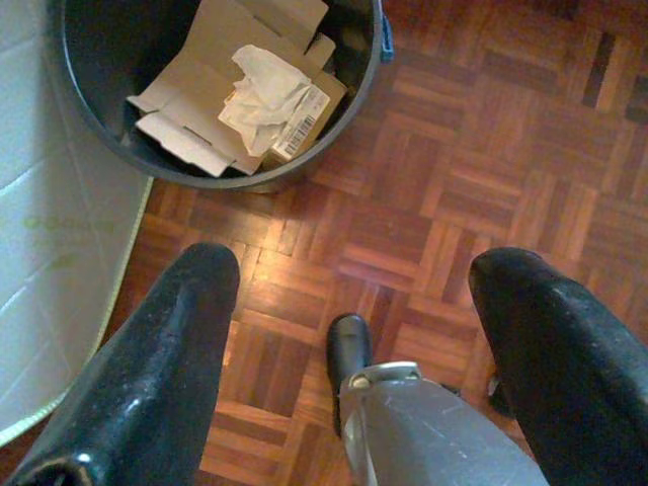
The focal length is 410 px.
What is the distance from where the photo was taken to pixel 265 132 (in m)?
0.513

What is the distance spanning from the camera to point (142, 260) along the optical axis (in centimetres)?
68.2

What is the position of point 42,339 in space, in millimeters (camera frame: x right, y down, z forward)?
(-358, 119, 515)

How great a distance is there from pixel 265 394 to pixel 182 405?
64.9cm

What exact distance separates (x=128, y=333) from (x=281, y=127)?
477 millimetres

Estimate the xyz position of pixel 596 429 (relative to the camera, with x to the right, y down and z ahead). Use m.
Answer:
(0.040, 0.028, 0.061)

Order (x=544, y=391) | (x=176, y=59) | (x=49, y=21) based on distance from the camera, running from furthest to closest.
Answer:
(x=176, y=59)
(x=49, y=21)
(x=544, y=391)

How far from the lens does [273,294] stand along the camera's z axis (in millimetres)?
669

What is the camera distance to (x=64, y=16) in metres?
0.363

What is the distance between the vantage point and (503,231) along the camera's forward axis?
660mm

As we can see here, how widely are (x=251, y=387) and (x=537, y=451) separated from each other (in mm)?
648

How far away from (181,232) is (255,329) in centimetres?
20.1

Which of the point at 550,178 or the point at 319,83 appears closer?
the point at 319,83

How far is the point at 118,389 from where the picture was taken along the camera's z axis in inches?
2.16

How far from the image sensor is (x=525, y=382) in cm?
7.9

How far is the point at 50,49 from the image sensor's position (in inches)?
14.40

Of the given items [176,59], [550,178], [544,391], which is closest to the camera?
[544,391]

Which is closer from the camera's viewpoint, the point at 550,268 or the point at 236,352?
the point at 550,268

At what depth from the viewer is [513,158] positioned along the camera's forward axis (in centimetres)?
66.0

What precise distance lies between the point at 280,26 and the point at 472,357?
0.558m

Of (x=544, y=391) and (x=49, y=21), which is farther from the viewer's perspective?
(x=49, y=21)

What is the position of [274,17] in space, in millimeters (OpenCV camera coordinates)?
(-63, -277, 497)

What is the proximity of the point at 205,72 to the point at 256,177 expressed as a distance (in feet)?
0.684
